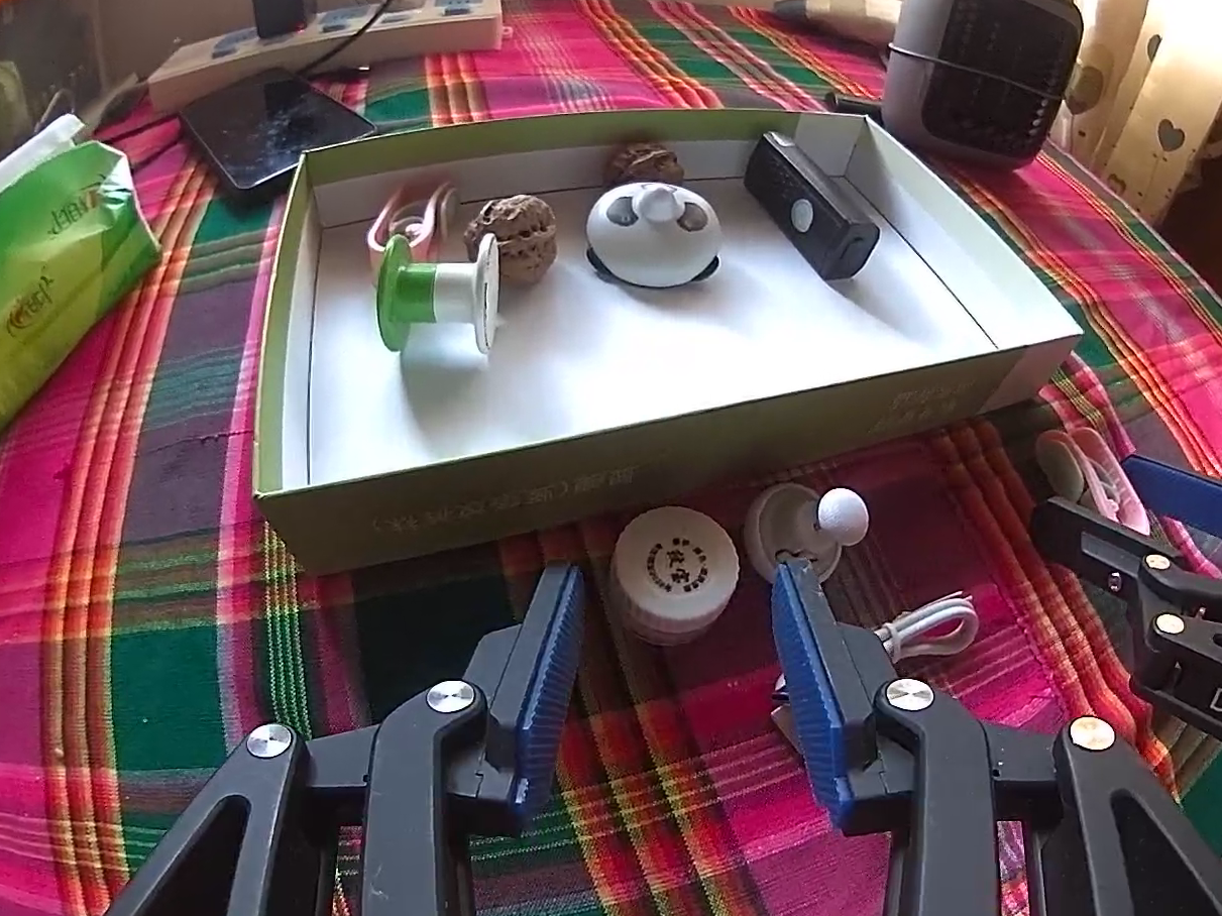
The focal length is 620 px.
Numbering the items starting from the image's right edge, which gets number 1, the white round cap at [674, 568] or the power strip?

The white round cap

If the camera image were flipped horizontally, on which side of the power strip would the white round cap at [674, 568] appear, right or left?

Left

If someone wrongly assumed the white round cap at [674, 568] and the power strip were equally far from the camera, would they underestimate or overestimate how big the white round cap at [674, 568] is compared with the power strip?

Overestimate

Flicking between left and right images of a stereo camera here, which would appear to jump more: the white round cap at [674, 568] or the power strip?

The white round cap

